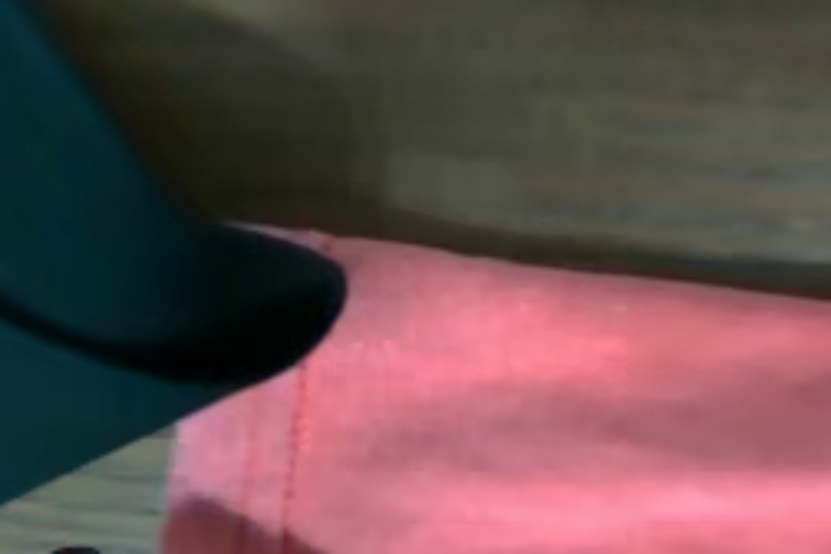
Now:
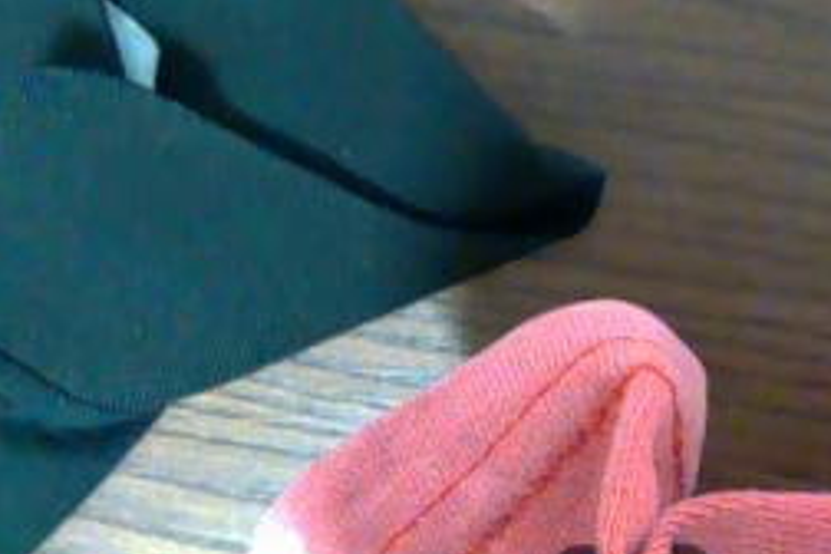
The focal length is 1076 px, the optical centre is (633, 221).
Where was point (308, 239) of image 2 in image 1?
[4, 333]
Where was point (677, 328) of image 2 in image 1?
hidden
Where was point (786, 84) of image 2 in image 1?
[597, 76]
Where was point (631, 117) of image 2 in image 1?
[410, 137]
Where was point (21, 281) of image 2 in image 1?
out of view
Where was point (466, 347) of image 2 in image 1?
hidden
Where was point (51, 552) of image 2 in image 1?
out of view
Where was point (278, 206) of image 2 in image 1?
out of view
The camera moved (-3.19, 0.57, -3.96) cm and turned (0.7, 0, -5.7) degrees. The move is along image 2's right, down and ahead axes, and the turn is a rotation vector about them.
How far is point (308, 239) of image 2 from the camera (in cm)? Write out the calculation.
Match in image 1: (4, 333)
Lens distortion: small
Without the rotation = (4, 333) rotated by (-0.7, 0, 5.7) degrees = (-5, 283)
Shift in x = -5 - 308 = -313 px
Pixels from centre = -5 - 633 = -638 px
Depth = (focal length · move right - pixels from centre · move ahead) / shift = (1076 · (-3.19) - (-638) · (-3.96)) / (-313) = (-3432.44 - 2526.48) / (-313) = -5958.92 / (-313) = 19.0 cm
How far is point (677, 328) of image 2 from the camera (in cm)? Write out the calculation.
Match in image 1: hidden, so can't triangulate
Estimated depth ≈ 20.2 cm
